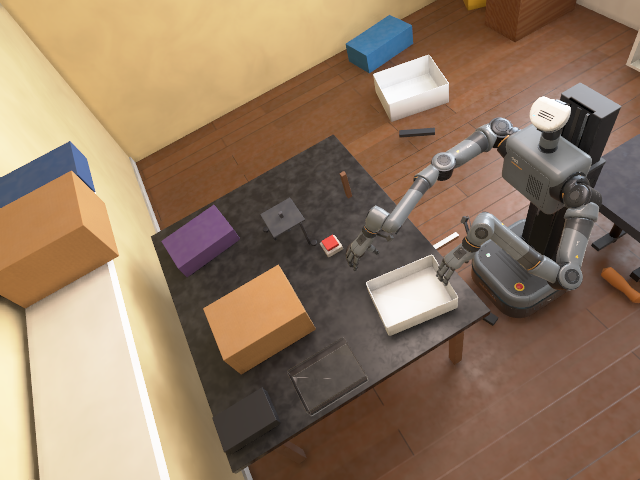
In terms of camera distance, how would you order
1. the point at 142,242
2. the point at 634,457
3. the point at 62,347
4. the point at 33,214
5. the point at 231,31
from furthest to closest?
the point at 231,31
the point at 142,242
the point at 634,457
the point at 33,214
the point at 62,347

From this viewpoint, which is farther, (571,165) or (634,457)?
(634,457)

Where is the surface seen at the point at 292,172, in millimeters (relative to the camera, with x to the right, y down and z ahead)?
(-149, -366, 2390)

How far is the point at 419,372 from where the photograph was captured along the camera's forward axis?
94.50 inches

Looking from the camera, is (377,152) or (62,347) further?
(377,152)

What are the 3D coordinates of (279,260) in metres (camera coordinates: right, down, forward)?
(-0.192, 0.097, 2.089)

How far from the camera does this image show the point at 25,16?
9.520ft

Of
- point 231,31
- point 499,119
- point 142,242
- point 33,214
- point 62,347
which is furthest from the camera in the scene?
point 231,31

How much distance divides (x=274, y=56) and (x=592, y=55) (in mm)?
2569

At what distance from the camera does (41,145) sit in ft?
6.98

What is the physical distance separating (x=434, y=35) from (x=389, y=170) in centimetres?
163.2

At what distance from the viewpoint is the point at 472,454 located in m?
2.13

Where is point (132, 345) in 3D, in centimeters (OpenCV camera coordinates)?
(-48.6, 27.4, 114.3)

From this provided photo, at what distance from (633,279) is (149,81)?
362.0cm

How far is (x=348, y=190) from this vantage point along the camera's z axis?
2054 mm

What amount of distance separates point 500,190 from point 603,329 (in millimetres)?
1048

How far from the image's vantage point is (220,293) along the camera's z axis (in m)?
2.06

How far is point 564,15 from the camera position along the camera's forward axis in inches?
147.16

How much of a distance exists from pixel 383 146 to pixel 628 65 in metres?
1.84

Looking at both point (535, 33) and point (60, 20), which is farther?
point (535, 33)

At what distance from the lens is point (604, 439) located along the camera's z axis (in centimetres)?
204.2

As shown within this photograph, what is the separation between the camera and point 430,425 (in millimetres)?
2244

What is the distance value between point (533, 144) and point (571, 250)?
0.43m
